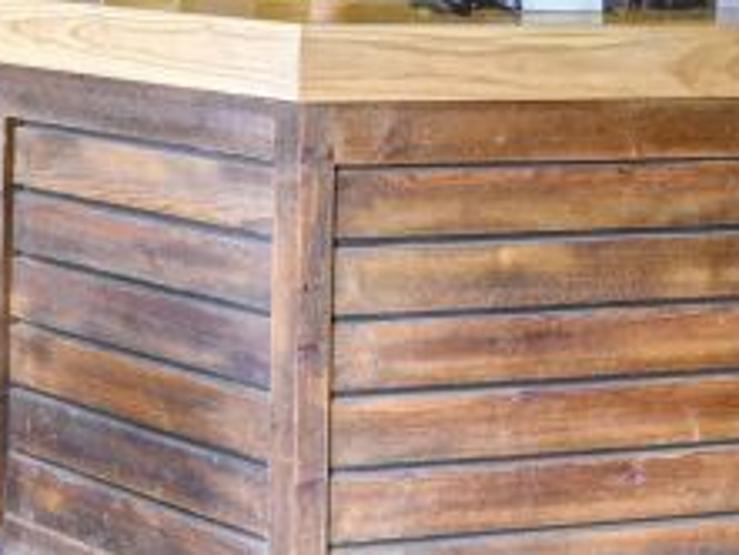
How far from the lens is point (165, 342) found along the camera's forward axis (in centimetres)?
250

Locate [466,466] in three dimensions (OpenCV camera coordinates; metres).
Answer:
(0.15, 0.29, 2.42)

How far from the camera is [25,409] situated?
9.03ft

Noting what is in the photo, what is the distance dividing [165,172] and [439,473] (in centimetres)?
64

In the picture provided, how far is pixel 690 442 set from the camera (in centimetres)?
249

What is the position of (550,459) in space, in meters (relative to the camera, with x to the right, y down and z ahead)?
(0.29, 0.29, 2.44)

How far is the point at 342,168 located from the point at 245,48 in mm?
227

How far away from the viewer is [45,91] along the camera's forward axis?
262 centimetres

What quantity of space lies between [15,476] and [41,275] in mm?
380

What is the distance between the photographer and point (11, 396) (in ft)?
9.09

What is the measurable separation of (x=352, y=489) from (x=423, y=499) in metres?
0.11

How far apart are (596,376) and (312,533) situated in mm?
504

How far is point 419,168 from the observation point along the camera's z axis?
7.56ft

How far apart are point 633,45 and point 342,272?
56 centimetres

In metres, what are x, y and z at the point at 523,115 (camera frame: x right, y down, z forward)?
(0.23, -0.25, 2.32)

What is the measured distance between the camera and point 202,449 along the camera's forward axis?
8.14ft

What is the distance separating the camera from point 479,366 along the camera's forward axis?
2385mm

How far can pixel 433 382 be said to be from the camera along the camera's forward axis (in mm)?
2374
